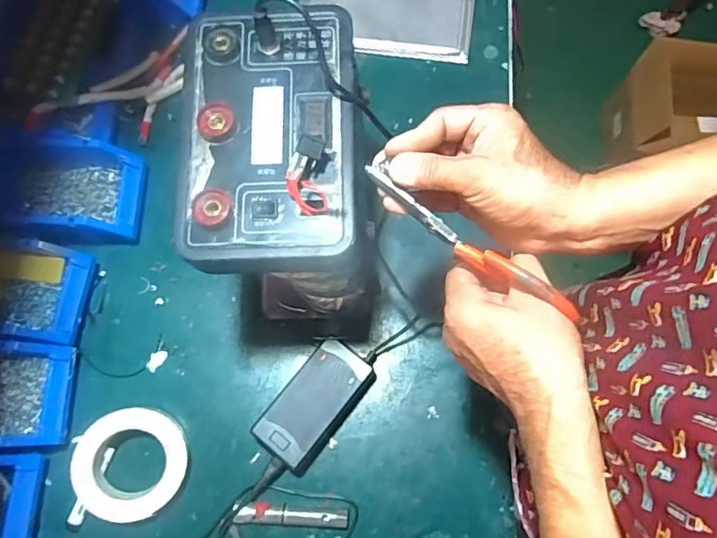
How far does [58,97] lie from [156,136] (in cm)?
12.6

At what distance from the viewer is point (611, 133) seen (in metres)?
1.474

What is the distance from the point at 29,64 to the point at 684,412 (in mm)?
771

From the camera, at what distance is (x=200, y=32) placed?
1.524ft

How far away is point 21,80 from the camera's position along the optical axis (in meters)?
0.671

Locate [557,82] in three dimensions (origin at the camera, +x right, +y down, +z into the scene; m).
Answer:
(0.589, -0.552, 1.587)

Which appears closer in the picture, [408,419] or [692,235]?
[692,235]

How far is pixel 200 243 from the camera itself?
42.0 cm

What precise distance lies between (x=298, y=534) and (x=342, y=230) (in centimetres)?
40.3

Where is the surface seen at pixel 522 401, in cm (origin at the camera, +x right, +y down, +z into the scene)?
(10.5, 8.4, 34.2)

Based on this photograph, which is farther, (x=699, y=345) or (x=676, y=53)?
(x=676, y=53)

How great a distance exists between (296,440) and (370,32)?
568mm

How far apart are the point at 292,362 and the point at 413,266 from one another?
198mm

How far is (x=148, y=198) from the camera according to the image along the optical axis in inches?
29.46

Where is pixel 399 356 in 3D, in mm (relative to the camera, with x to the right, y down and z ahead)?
(53, 110, 685)

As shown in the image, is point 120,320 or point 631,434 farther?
point 120,320

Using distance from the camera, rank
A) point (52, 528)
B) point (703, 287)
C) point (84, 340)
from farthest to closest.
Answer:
point (84, 340), point (52, 528), point (703, 287)

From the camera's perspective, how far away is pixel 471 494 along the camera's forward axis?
0.638 m

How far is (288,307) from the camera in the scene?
69.7 centimetres

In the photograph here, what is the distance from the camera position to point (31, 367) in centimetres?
64.9

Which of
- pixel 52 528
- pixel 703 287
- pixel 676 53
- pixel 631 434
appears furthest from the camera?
pixel 676 53

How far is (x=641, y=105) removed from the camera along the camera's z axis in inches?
52.06

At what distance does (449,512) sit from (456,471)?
4.6 cm
